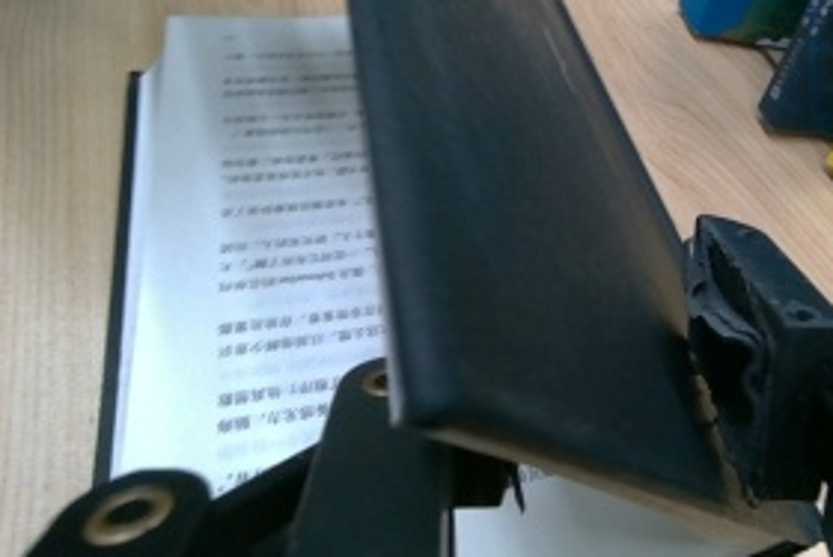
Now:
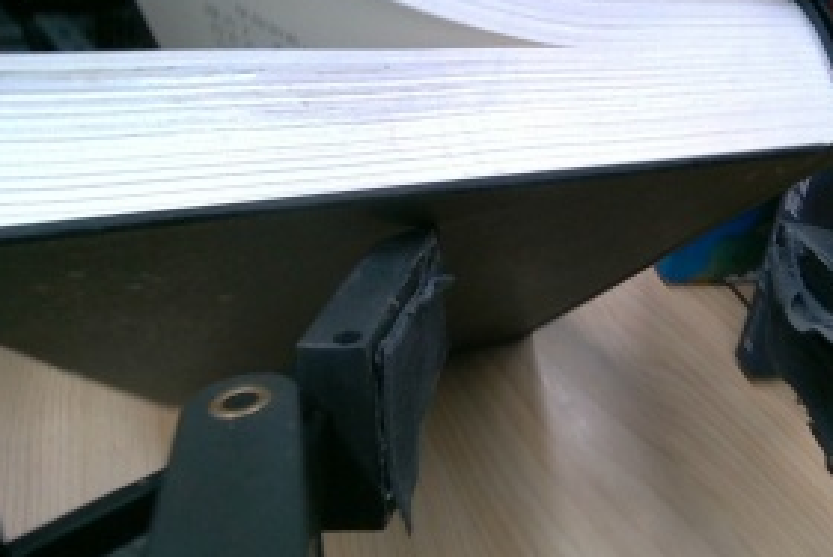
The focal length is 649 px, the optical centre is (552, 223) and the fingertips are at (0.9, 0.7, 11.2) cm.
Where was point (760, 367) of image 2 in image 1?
[782, 121]
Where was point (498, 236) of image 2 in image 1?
out of view
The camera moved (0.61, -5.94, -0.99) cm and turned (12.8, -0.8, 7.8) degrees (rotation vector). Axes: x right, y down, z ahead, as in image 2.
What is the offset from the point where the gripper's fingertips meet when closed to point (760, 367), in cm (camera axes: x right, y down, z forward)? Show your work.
In image 1: (782, 121)
Lens distortion: small
With the camera's turn undone = (782, 121) rotated by (-12.8, 0.8, -7.8) degrees = (783, 236)
Shift in y = 236 - 367 = -131 px
Pixels from centre = 236 - 223 = 13 px
Depth = (focal length · move down - pixels from centre · move ahead) / shift = (649 · (-5.94) - 13 · (-0.99)) / (-131) = (-3855.06 - (-12.87)) / (-131) = -3842.19 / (-131) = 29.3 cm
Right of the camera = (x - centre x) · depth / focal length = (760 - 552) · 29.3 / 649 = 9.4 cm
Down from the camera = (y - centre y) · depth / focal length = (367 - 223) · 29.3 / 649 = 6.5 cm
Offset = (right, down, depth) - fingertips = (9.4, 6.5, 29.3) - (0.9, 0.7, 11.2) = (8.5, 5.8, 18.1) cm
If I closed now, would that point be between the fingertips? no
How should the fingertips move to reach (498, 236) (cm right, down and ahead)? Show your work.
In image 1: out of view, so can't triangulate
Depth ≈ 13.7 cm
Right of the camera = (x - centre x) · depth / focal length = (498 - 552) · 13.7 / 649 = -1.1 cm
Down from the camera = (y - centre y) · depth / focal length = (236 - 223) · 13.7 / 649 = 0.3 cm
Offset = (right, down, depth) - fingertips = (-1.1, 0.3, 13.7) - (0.9, 0.7, 11.2) = (-2.0, -0.4, 2.5) cm
If I closed now, would that point be between the fingertips? no
